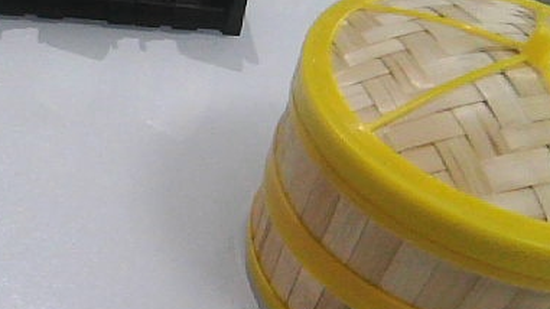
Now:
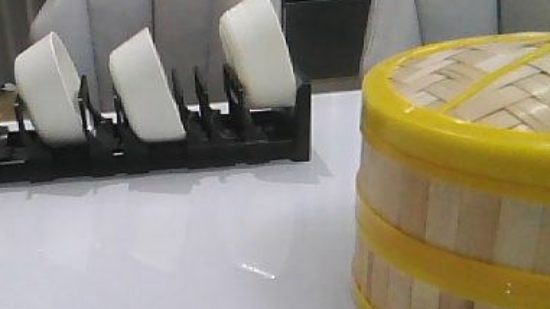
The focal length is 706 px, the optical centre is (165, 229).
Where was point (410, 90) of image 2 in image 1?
[349, 78]
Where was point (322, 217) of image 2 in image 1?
[237, 121]
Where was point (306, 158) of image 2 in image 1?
[236, 31]
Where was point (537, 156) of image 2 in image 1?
[448, 219]
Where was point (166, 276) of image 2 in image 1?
[64, 177]
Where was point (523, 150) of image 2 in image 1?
[436, 209]
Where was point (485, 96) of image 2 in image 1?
[420, 119]
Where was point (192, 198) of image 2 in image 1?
[106, 67]
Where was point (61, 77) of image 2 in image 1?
out of view
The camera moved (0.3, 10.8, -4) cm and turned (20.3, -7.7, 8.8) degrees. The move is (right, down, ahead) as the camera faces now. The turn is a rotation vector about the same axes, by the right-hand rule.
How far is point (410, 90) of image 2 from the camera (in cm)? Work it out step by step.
Match in image 1: (349, 78)
Lens distortion: small
With the camera's turn undone = (349, 78) rotated by (-20.3, 7.7, -8.8) degrees = (444, 295)
Shift in y = 295 - 90 = 205 px
Pixels from centre = 295 - 229 = 66 px
Depth = (focal length * move down - pixels from centre * move ahead) / shift = (706 * 10.8 - 66 * (-4)) / 205 = (7624.8 - (-264)) / 205 = 7888.8 / 205 = 38.5 cm
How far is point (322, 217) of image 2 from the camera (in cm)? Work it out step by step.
Match in image 1: (237, 121)
Lens distortion: small
With the camera's turn undone = (237, 121) rotated by (-20.3, 7.7, -8.8) degrees = (338, 356)
Shift in y = 356 - 217 = 139 px
Pixels from centre = 356 - 229 = 127 px
Depth = (focal length * move down - pixels from centre * move ahead) / shift = (706 * 10.8 - 127 * (-4)) / 139 = (7624.8 - (-508)) / 139 = 8132.8 / 139 = 58.5 cm
